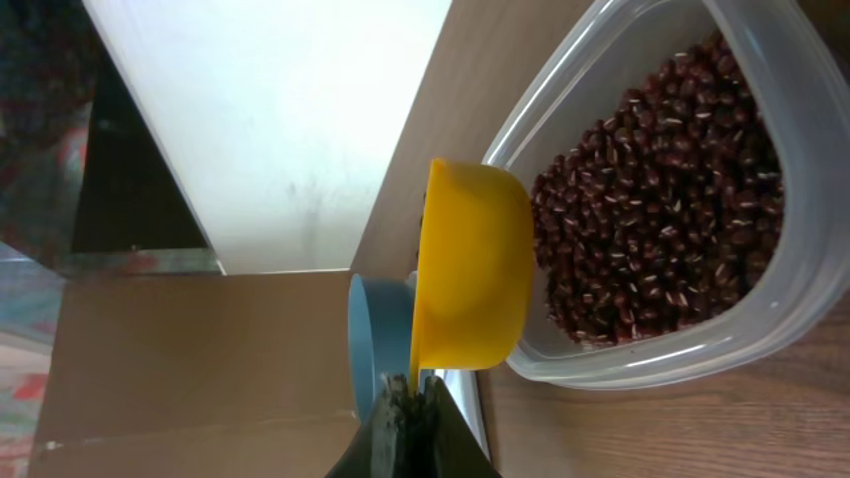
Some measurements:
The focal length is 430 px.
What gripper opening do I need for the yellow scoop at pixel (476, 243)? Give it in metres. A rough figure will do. 0.03 metres.
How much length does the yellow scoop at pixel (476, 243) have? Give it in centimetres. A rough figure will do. 5 centimetres.
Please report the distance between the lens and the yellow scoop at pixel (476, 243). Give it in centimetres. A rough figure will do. 10 centimetres.
